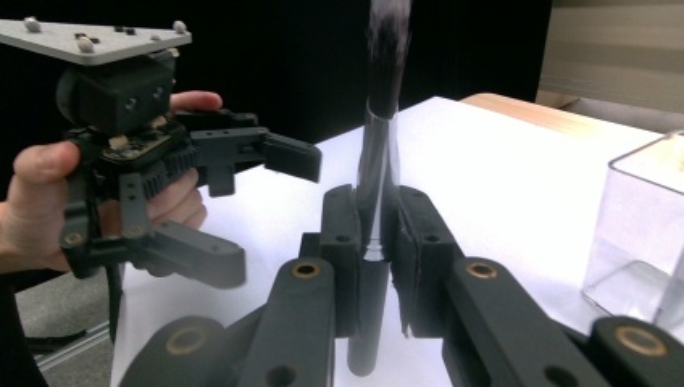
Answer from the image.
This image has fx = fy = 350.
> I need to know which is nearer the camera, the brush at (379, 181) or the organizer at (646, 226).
The brush is the nearer one.
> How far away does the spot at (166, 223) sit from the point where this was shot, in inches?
That's 6.0 in.
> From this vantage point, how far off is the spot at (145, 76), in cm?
Depth: 18.5 cm.
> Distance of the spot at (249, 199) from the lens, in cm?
Roughly 42.9 cm from the viewpoint.
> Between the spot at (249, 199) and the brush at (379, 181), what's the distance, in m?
Roughly 0.369 m.
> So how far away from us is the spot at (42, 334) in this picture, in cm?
That's 130.9 cm.
